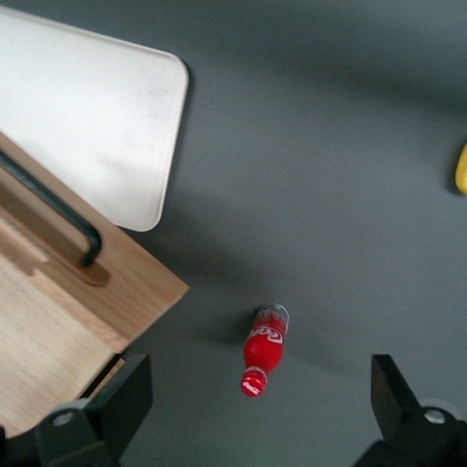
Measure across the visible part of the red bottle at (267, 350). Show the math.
Real size ≈ 5.3 cm
Opposite edges: (244, 346), (282, 354)
Size in the image = √((282 − 244)² + (354 − 346)²) = 39 px
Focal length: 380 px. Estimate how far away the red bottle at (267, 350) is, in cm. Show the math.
Depth = focal length × real size ÷ size in the image = 380 × 5.3 ÷ 39 = 51.6 cm
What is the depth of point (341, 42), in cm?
51.4
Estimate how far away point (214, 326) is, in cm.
62.4
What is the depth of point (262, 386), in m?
0.432
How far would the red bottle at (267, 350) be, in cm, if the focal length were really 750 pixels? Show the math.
Depth = focal length × real size ÷ size in the image = 750 × 5.3 ÷ 39 = 101.9 cm
